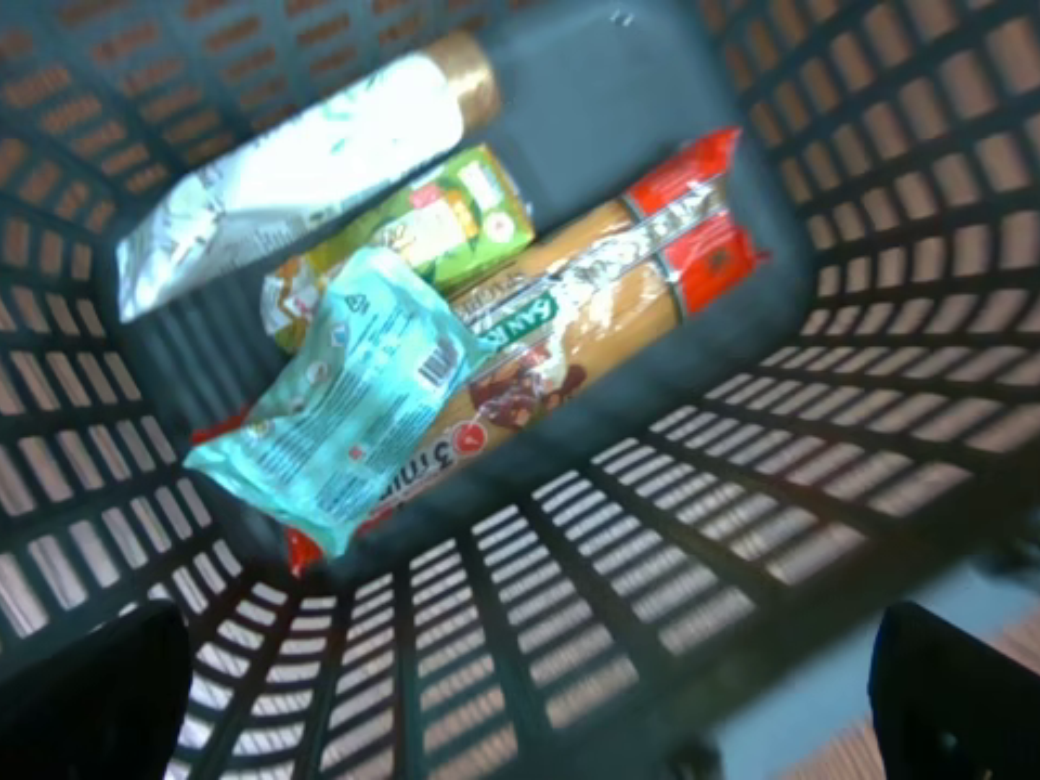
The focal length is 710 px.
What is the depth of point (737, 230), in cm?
37.4
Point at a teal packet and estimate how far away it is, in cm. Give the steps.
Location: (313, 456)
Edge pixels: (260, 510), (427, 286)
Size in the image = √((427 - 260)² + (510 - 286)²) = 279 px
Physical size ≈ 12.9 cm
Depth = focal length · physical size / size in the image = 710 · 12.9 / 279 = 32.8 cm
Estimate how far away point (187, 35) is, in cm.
26.8
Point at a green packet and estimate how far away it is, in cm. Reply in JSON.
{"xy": [453, 219], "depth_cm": 34.2}
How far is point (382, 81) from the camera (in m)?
0.34
